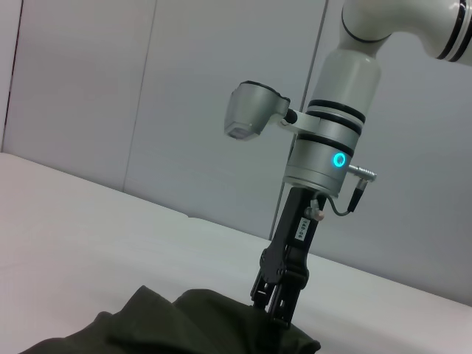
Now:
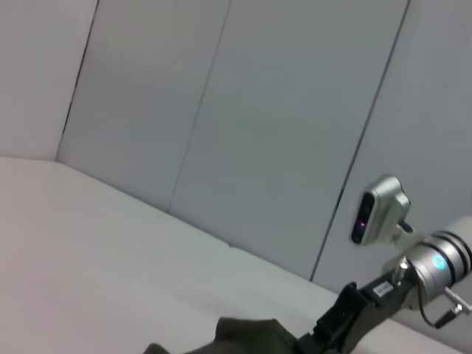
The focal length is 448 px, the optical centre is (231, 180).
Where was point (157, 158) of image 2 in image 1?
[105, 137]
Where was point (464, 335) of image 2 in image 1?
[416, 273]
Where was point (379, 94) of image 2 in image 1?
[316, 50]
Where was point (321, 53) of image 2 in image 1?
[257, 14]
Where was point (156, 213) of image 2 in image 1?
[111, 193]
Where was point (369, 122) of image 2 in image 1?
[310, 78]
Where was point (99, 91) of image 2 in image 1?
[37, 75]
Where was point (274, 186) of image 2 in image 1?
[225, 153]
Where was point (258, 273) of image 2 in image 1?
[217, 239]
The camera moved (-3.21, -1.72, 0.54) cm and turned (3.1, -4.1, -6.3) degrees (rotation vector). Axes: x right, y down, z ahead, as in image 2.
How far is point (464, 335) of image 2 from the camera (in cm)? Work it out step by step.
Same point in image 1: (416, 273)
Lens distortion: small
Corrected for the turn = (416, 273) rotated by (-3.1, 4.1, 6.3) degrees = (444, 325)
Disparity in x = 444 − 464 = -20 px
Pixels from centre = 444 − 231 = 213 px
Depth = (focal length × move right − pixels from centre × move ahead) ÷ disparity = (448 × (-3.21) − 213 × 0.54) ÷ (-20) = (-1438.08 − 115.02) ÷ (-20) = -1553.1 ÷ (-20) = 77.7 cm
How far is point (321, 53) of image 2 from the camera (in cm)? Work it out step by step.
Same point in image 1: (257, 14)
Lens distortion: small
Corrected for the turn = (257, 14) rotated by (-3.1, 4.1, 6.3) degrees = (305, 45)
Disparity in x = 305 − 321 = -16 px
Pixels from centre = 305 − 231 = 74 px
Depth = (focal length × move right − pixels from centre × move ahead) ÷ disparity = (448 × (-3.21) − 74 × 0.54) ÷ (-16) = (-1438.08 − 39.96) ÷ (-16) = -1478.04 ÷ (-16) = 92.4 cm
